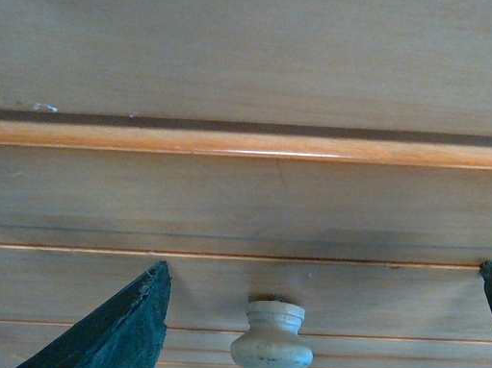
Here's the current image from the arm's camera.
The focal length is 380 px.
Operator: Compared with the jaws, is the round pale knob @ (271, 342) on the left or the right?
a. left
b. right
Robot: a
